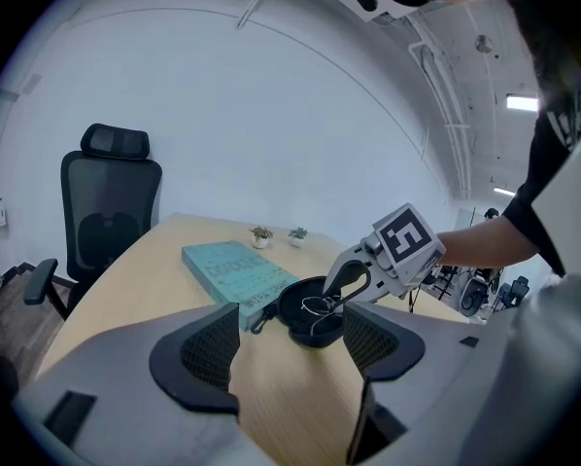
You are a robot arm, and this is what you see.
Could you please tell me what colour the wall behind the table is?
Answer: The wall is white.
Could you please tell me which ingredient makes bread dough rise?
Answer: Yeast
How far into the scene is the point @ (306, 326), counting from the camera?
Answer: Close to 22.8 cm.
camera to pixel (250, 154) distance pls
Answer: The depth is 78.2 cm.
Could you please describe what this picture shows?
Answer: A wide-angle view from a gripper shows a light wooden table with a book-like object, a dark round container and two small potted plants, while a person's arm reaches in with a device bearing a black-and-white marker.
